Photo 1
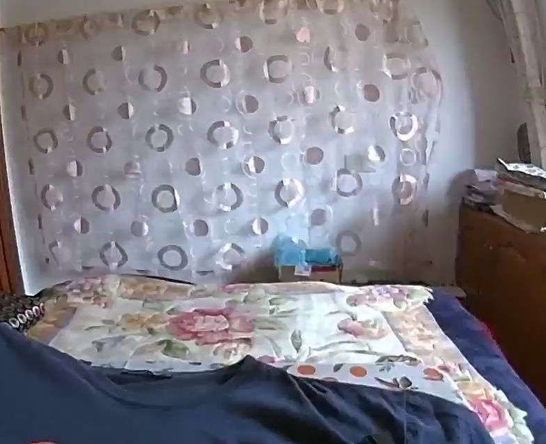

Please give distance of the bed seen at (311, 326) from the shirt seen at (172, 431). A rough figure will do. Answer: Approximately 0.9 meters.
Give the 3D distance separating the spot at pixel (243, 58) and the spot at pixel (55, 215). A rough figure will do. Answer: I get 1.3 meters.
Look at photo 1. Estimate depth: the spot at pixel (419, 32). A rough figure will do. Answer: That's 2.0 meters.
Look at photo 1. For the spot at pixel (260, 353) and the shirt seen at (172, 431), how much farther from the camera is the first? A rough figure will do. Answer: Approximately 0.7 meters.
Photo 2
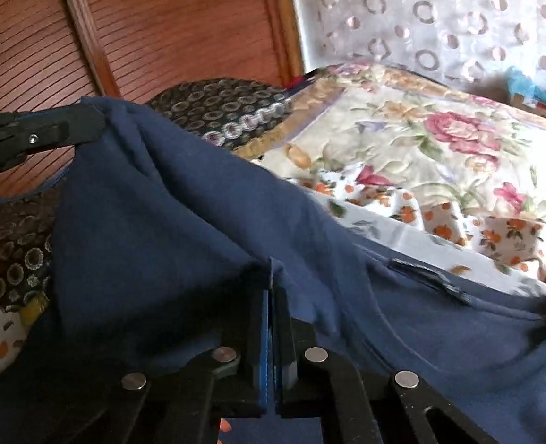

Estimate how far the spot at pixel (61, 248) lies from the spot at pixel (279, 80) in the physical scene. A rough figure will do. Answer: Just about 1.1 meters.
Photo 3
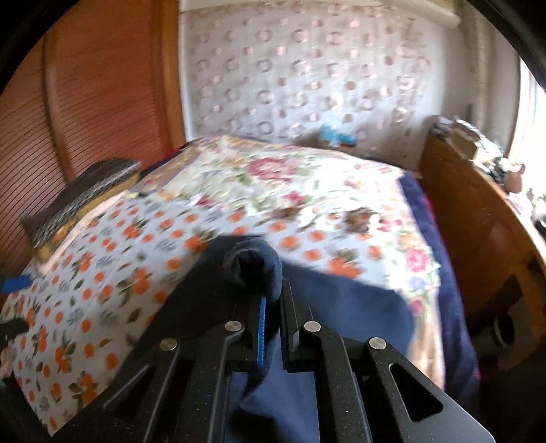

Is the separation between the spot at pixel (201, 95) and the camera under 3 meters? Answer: yes
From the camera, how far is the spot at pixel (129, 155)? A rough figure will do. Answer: Roughly 0.9 meters from the viewpoint.
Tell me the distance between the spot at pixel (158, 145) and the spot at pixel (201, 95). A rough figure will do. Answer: They're about 1.2 meters apart.
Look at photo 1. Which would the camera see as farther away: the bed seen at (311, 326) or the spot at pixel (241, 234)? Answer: The spot at pixel (241, 234) is deeper.
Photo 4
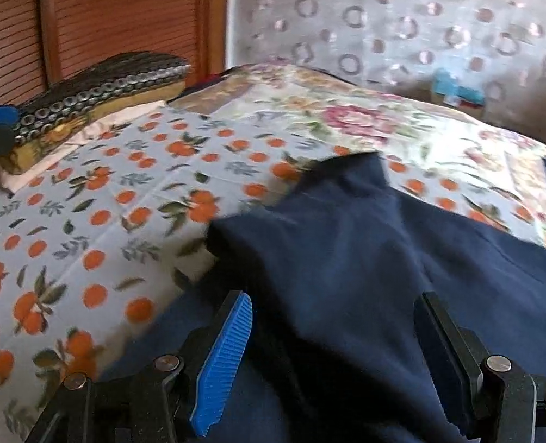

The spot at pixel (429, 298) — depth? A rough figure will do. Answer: I'd estimate 0.1 meters.
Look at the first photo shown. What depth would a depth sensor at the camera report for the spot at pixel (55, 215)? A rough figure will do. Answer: Looks like 2.1 meters.
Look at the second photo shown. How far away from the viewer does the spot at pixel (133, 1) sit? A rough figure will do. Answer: The camera is 0.5 meters from the spot at pixel (133, 1).
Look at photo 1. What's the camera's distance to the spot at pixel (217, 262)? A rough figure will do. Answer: 2.2 meters from the camera.
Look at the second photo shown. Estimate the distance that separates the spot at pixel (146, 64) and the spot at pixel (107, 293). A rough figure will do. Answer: Approximately 0.7 meters.
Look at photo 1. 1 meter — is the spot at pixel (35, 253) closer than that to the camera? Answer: no
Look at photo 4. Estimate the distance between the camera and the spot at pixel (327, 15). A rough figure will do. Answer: I'd say 1.8 meters.
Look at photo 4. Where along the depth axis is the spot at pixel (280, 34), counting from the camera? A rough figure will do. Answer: It's 2.1 meters away.
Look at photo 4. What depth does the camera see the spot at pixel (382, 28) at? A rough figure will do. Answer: Its depth is about 1.7 meters.
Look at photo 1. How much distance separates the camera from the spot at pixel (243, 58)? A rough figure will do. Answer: I'd say 2.0 meters.
